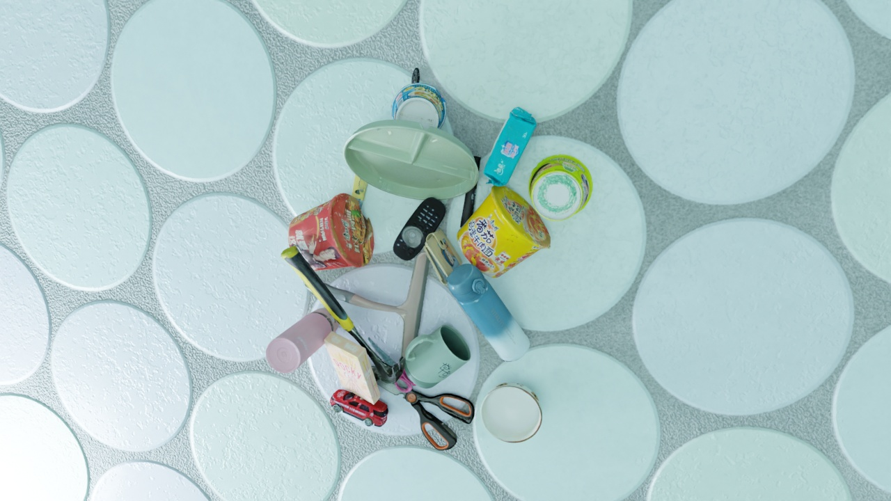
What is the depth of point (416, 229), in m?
1.163
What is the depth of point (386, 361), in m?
1.233
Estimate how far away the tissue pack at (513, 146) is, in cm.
107.5
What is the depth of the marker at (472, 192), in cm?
114.4
